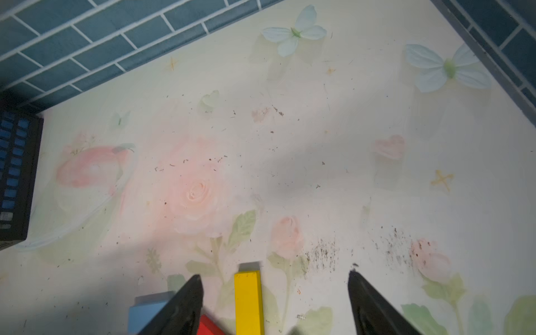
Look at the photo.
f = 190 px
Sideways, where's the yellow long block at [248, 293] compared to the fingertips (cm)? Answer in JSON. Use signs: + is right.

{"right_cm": -2.5}

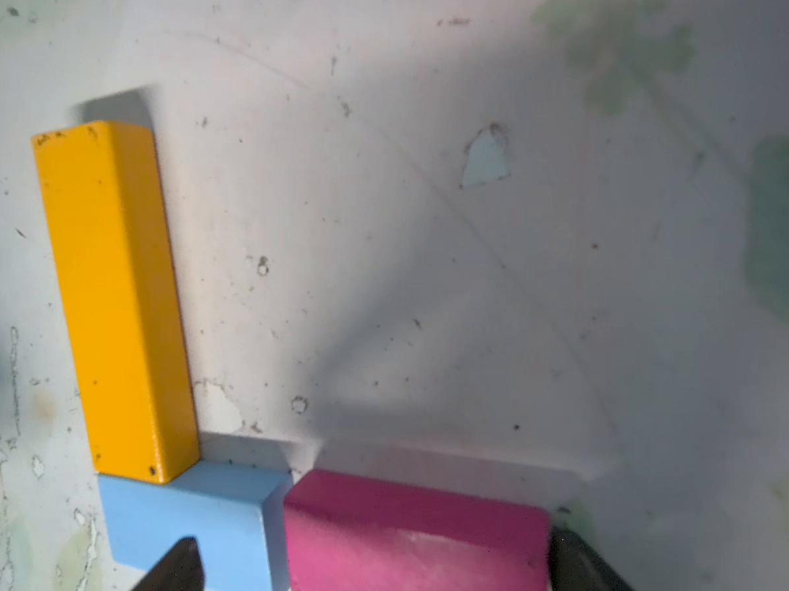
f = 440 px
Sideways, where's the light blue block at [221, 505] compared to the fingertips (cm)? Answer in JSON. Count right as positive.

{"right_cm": -3.7}

